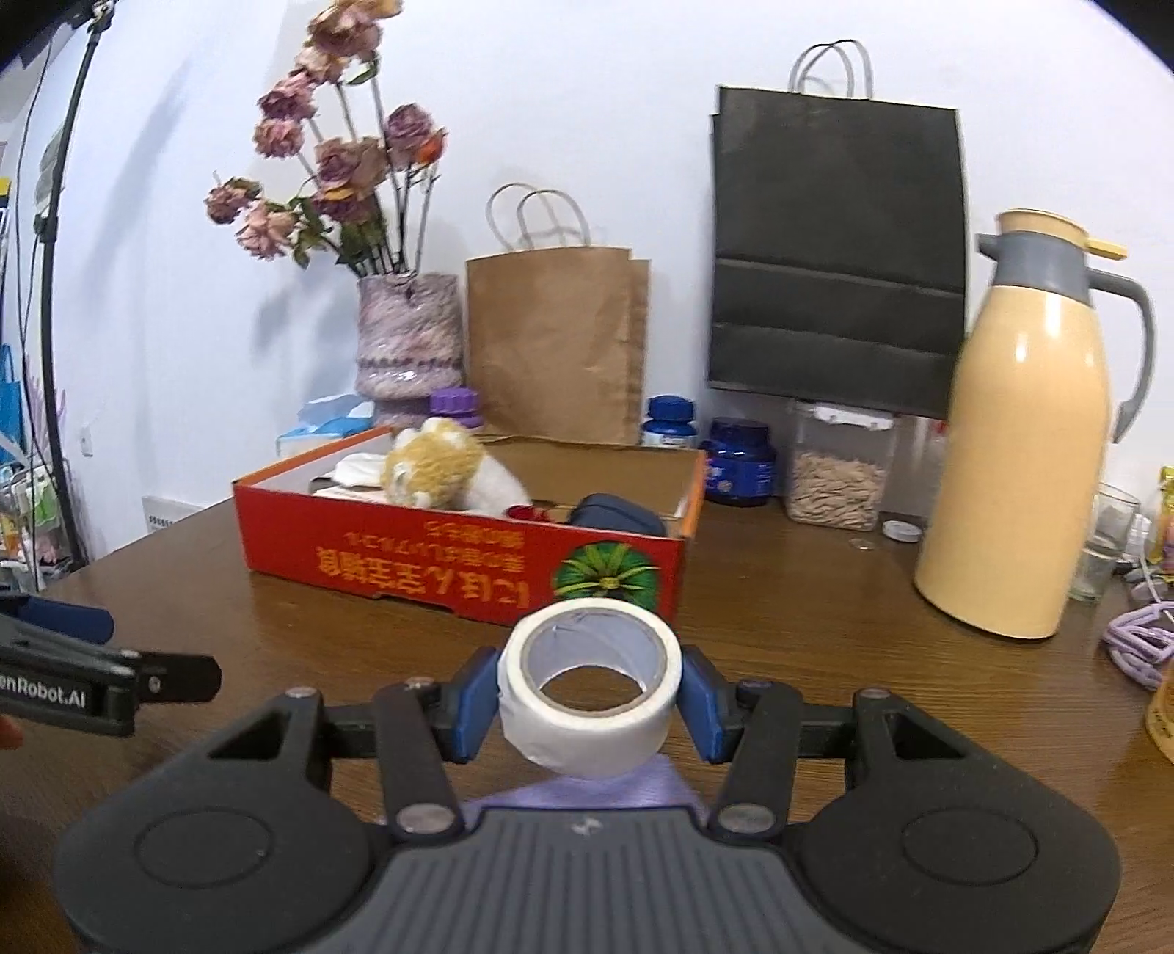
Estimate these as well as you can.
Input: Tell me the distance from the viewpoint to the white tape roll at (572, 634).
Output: 15.0 cm
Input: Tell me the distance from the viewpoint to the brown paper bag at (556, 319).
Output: 55.3 cm
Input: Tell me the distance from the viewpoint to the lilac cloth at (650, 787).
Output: 20.1 cm
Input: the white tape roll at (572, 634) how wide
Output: 4.1 cm
